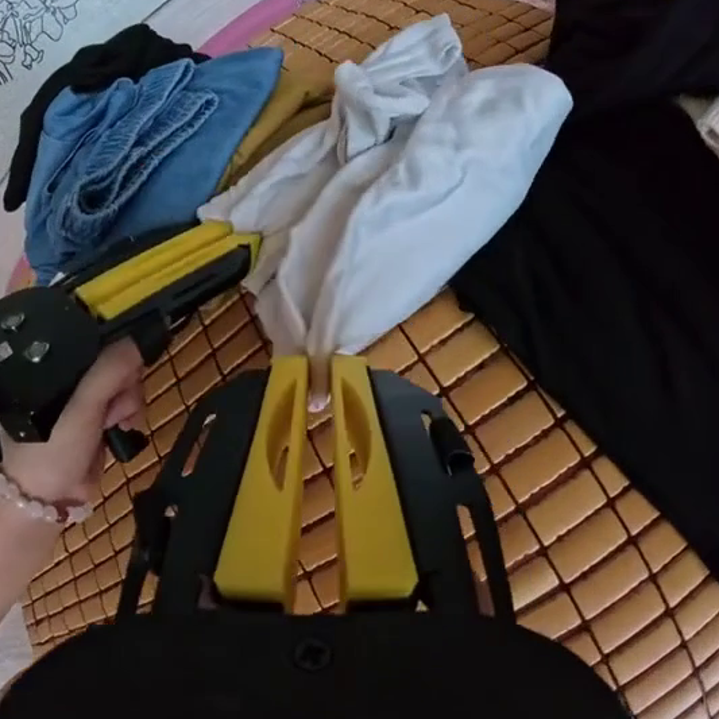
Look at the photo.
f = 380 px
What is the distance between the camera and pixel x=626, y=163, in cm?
13.9 cm

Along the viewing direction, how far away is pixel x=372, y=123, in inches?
6.1 in

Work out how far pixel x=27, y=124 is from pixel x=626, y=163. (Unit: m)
0.473 m

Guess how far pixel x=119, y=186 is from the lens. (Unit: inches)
8.6 in

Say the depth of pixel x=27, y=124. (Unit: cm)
23.2 cm

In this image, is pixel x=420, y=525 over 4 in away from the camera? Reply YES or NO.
NO

